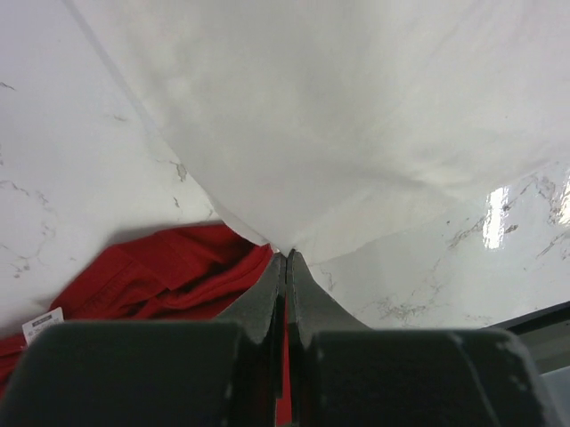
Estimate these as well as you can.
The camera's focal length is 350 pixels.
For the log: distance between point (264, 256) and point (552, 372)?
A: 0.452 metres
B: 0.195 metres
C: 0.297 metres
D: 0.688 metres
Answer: A
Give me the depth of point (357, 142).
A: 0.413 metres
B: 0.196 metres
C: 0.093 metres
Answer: B
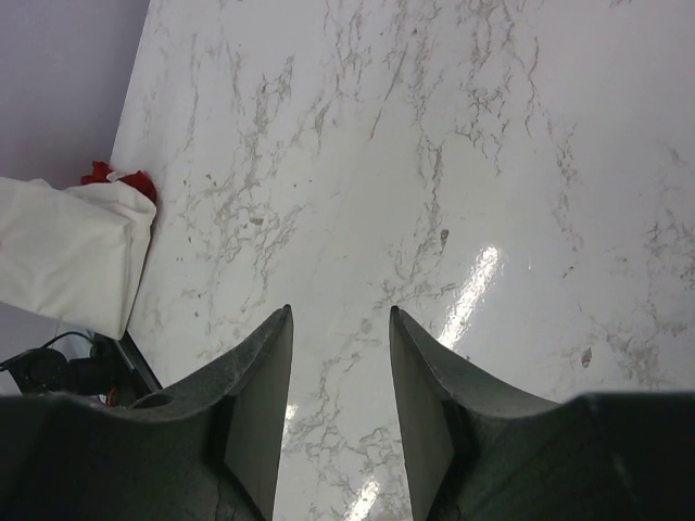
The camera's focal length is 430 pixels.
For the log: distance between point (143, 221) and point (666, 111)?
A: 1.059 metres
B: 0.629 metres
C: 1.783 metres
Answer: B
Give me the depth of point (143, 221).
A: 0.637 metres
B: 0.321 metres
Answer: A
